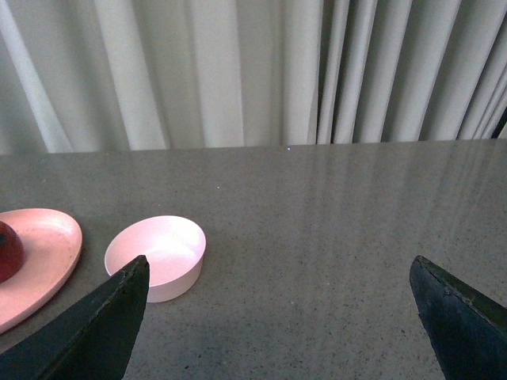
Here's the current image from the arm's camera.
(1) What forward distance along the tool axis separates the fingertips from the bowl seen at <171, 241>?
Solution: about 0.278 m
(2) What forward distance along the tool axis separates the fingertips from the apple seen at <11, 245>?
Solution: about 0.233 m
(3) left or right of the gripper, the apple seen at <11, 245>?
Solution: left
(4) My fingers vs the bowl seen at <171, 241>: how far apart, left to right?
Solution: left: 0.126 m
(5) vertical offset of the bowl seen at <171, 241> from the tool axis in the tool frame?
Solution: down: 0.213 m
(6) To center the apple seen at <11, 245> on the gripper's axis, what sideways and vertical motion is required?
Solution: left: 0.317 m, then down: 0.186 m
